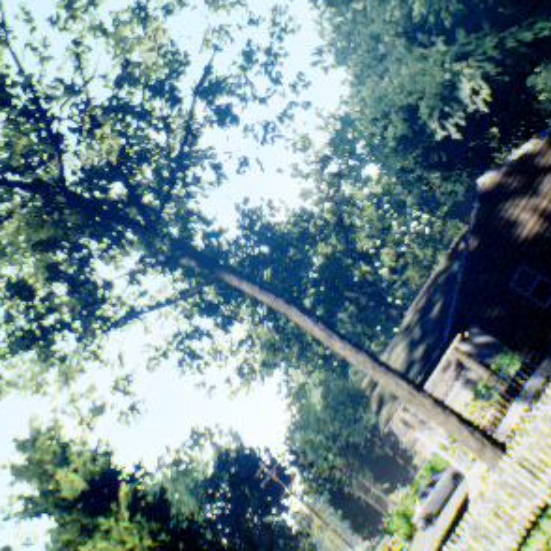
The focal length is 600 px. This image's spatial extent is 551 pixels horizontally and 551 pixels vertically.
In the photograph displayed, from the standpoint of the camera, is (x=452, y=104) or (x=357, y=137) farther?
(x=357, y=137)

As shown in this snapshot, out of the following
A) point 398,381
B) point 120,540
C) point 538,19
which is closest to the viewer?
point 398,381

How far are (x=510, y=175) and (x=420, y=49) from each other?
1074 centimetres

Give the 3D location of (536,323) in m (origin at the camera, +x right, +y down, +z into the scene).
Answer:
(10.29, 1.66, 24.67)

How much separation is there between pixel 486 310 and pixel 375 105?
494 inches

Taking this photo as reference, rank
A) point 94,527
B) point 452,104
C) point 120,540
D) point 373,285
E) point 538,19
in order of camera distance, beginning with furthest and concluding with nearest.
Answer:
1. point 373,285
2. point 452,104
3. point 538,19
4. point 94,527
5. point 120,540

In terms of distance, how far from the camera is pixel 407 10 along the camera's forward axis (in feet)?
91.7

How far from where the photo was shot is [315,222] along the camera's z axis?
49381 millimetres

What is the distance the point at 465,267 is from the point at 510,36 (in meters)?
12.3

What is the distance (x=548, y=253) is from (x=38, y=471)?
2276 centimetres

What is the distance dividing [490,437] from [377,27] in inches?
967

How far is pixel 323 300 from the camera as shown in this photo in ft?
166

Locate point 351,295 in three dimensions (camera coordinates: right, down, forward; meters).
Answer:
(5.92, 1.17, 48.11)

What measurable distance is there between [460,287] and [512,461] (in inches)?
420

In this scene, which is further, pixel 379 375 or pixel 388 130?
pixel 388 130

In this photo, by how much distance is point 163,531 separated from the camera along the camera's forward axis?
2582 centimetres

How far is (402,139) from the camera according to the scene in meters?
37.0

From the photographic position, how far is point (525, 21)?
94.8 ft

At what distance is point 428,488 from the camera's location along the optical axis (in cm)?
4038

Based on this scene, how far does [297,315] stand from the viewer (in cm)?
1926

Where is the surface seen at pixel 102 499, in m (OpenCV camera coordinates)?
(-7.24, 8.99, 27.06)

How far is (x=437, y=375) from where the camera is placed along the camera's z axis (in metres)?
65.0

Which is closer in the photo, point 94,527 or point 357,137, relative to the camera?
point 94,527
